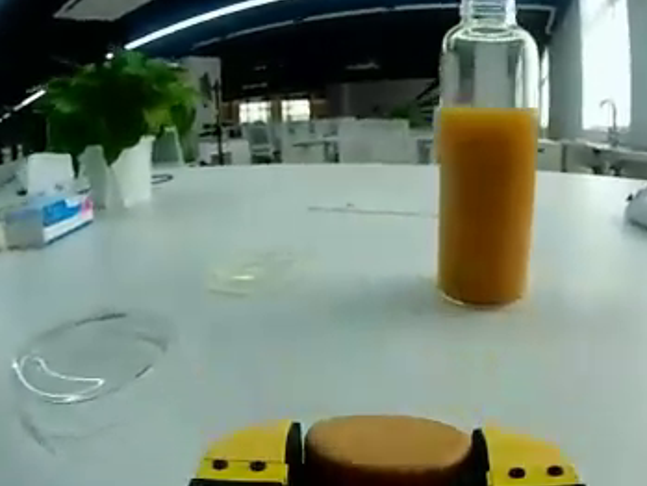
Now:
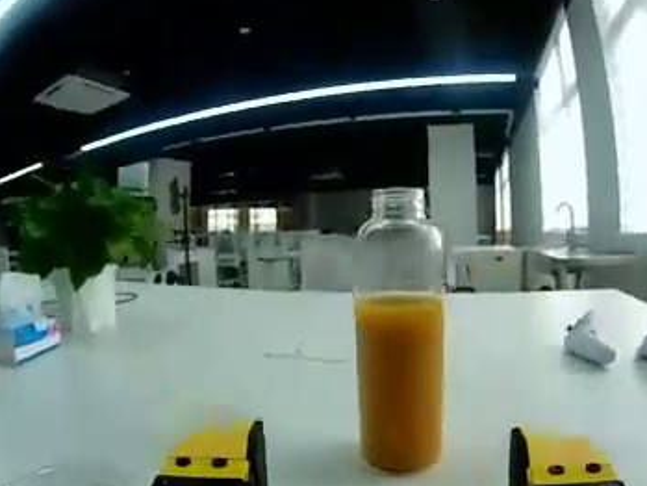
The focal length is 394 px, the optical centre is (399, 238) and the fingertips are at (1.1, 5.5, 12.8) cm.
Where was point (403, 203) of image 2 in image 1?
[492, 9]
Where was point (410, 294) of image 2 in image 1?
[501, 109]
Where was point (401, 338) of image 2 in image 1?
[492, 153]
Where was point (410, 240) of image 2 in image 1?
[502, 51]
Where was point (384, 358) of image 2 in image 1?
[472, 177]
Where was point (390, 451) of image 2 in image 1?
[472, 282]
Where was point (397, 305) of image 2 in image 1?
[488, 117]
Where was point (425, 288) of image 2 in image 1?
[517, 105]
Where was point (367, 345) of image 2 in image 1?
[453, 163]
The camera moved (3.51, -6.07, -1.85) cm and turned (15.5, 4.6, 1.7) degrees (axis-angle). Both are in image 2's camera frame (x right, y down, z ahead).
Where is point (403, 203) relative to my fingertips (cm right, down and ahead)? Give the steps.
Same point in image 1: (492, 9)
Lens distortion: too large to triangulate
Depth by eye ≈ 26.4 cm
Right of the camera = (x − centre x) × depth ÷ focal length = (403 − 399) × 26.4 ÷ 394 = 0.3 cm
Down from the camera = (y − centre y) × depth ÷ focal length = (203 − 238) × 26.4 ÷ 394 = -2.3 cm
From the fingertips = (right, down, depth) − fingertips = (0.3, -2.3, 26.4) − (1.1, 5.5, 12.8) = (-0.8, -7.8, 13.6) cm
Between the fingers? no
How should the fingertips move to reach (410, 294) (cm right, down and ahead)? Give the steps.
Same point in image 1: (501, 109)
Lens distortion: too large to triangulate
Depth by eye ≈ 25.7 cm
Right of the camera = (x − centre x) × depth ÷ focal length = (410 − 399) × 25.7 ÷ 394 = 0.7 cm
Down from the camera = (y − centre y) × depth ÷ focal length = (294 − 238) × 25.7 ÷ 394 = 3.7 cm
From the fingertips = (right, down, depth) − fingertips = (0.7, 3.7, 25.7) − (1.1, 5.5, 12.8) = (-0.4, -1.8, 12.9) cm
Between the fingers? no
